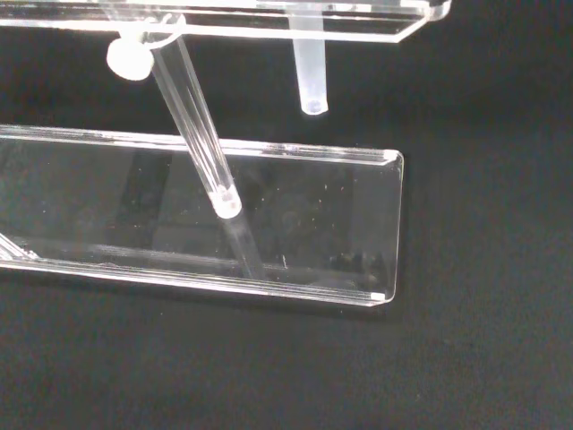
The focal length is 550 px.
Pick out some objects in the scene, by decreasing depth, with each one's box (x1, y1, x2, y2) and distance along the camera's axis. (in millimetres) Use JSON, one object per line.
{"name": "translucent white plastic tube", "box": [287, 5, 329, 116], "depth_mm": 184}
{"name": "clear plastic test tube", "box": [101, 4, 242, 219], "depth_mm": 169}

